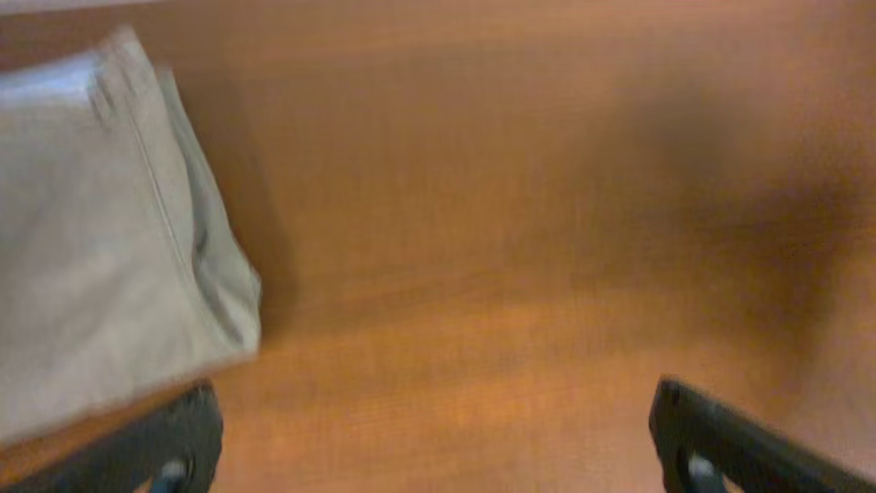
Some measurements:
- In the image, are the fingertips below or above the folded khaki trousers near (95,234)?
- Below.
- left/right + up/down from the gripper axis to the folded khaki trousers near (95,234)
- Left 21.1 cm, down 3.9 cm.
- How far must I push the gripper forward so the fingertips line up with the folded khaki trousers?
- About 17.4 cm.
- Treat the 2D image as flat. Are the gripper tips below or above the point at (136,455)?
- Above.
